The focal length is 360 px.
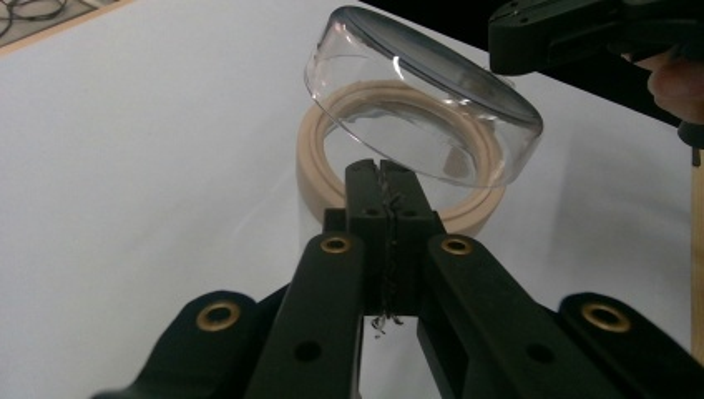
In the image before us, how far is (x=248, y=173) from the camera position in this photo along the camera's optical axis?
23.9cm

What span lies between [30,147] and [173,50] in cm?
13.3

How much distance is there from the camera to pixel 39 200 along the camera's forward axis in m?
0.21

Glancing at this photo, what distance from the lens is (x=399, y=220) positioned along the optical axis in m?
0.09

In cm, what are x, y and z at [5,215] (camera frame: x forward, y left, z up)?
(20.3, 19.7, -0.9)

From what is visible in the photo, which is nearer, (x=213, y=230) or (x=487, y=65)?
(x=213, y=230)

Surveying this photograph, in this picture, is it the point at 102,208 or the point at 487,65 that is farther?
the point at 487,65

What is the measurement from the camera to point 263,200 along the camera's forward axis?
8.95 inches

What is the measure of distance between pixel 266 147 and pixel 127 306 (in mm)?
129

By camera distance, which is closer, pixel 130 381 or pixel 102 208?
pixel 130 381

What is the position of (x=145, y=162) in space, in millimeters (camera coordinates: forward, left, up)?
(235, 136, 24)

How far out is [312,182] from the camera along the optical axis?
0.349 feet

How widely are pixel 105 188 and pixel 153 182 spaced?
0.091ft

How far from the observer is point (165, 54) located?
30.5cm

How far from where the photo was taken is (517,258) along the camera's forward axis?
22.2 cm

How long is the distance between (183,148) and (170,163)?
15 mm

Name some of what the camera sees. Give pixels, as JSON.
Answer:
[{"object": "tan ring", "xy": [322, 178]}]

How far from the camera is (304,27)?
1.154 feet
